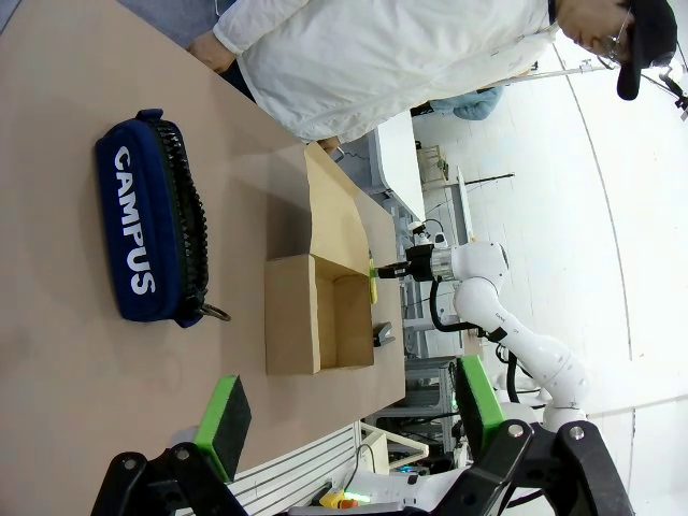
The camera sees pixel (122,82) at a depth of 38.0 cm.
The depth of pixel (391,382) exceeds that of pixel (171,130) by 73.4 cm.
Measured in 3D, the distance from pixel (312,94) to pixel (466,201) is 300.5 cm.
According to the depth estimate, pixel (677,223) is 310.8 cm from the camera.
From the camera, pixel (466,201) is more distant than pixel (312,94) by 275.1 cm.
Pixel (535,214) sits 394.2 cm from the camera.
